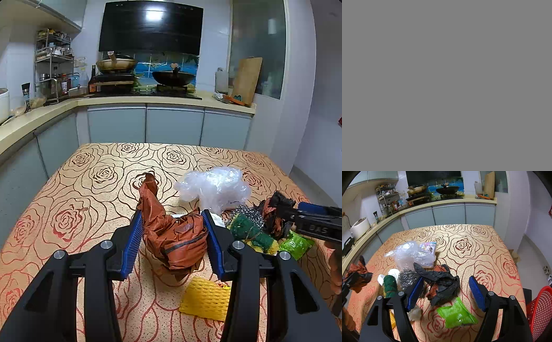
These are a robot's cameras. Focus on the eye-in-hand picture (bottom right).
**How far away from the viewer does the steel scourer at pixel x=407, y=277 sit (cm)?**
13.6 cm

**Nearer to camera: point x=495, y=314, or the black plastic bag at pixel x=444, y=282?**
Point x=495, y=314

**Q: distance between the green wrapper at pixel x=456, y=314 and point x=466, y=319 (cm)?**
1.8 cm

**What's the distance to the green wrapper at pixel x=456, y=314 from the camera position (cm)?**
10.5 cm

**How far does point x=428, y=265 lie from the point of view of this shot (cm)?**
19.3 cm

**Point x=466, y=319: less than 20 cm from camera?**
Yes

